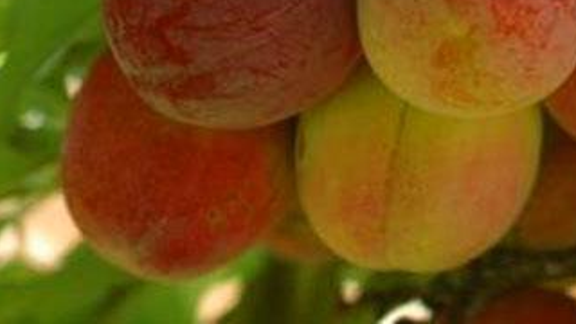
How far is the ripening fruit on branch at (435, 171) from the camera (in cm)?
62.4
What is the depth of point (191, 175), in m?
0.638
